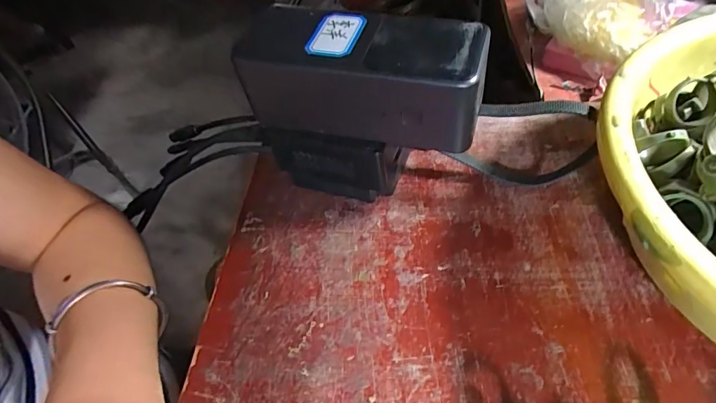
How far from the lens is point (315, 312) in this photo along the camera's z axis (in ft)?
0.778

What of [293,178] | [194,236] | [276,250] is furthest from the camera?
[194,236]

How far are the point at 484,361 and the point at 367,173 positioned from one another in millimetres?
123

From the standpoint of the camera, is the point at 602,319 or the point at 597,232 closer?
the point at 602,319

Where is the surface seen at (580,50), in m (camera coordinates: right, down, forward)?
(0.184, -0.124, 0.337)

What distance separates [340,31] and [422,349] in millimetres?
170

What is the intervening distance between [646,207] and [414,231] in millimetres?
128

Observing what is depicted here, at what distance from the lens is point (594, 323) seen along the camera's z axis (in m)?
0.212

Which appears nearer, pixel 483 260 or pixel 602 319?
pixel 602 319

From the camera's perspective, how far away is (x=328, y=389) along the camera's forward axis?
21.2cm

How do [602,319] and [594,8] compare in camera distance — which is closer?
[602,319]

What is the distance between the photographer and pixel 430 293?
0.769ft

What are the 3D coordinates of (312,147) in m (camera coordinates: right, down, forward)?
(-0.027, -0.032, 0.255)

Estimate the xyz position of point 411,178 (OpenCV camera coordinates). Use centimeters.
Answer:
(3.7, -1.5, 28.6)

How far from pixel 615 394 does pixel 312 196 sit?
0.203 metres

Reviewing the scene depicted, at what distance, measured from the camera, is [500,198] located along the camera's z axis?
0.267 meters

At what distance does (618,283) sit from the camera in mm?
221

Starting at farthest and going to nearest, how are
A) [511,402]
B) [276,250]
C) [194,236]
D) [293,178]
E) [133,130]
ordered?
1. [133,130]
2. [194,236]
3. [293,178]
4. [276,250]
5. [511,402]

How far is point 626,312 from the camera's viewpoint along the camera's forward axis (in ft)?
0.694

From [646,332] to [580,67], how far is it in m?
0.233

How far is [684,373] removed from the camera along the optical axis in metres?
0.191

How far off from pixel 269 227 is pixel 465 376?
0.149 meters

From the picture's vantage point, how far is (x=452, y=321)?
8.80 inches
